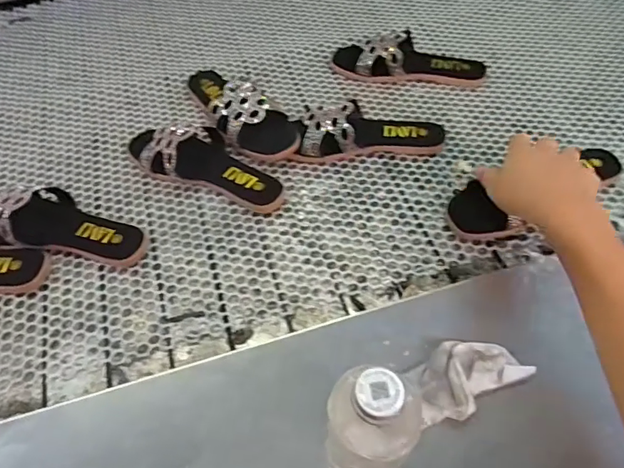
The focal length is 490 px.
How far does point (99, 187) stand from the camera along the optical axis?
2.183 ft

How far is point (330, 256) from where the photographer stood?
59.0 centimetres

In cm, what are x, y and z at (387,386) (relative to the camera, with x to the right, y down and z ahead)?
(4.4, 9.0, 29.2)

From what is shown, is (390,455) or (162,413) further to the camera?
(162,413)

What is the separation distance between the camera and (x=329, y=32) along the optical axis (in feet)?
2.890

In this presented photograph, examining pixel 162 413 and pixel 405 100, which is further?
pixel 405 100

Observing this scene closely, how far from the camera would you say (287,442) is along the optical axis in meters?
0.439

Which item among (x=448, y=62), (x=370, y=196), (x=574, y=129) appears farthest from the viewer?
(x=448, y=62)

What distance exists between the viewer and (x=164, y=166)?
24.97 inches

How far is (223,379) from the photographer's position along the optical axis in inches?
18.14

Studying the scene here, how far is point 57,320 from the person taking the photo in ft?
1.792

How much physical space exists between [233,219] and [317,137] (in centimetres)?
15.8

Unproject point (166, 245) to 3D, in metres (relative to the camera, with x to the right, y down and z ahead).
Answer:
(-0.182, 0.014, 0.606)

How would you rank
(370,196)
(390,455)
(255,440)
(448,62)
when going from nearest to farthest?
1. (390,455)
2. (255,440)
3. (370,196)
4. (448,62)

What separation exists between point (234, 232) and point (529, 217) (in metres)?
0.336

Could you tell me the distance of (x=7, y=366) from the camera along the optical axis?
0.516 metres

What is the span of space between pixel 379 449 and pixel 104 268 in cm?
41.0

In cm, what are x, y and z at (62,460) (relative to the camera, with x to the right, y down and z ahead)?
(-22.4, 20.3, 43.4)

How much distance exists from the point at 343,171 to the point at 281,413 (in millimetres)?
344

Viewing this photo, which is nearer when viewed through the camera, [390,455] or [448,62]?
[390,455]

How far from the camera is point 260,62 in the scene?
822 mm

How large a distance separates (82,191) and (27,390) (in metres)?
0.275

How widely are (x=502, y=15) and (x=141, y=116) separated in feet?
2.156
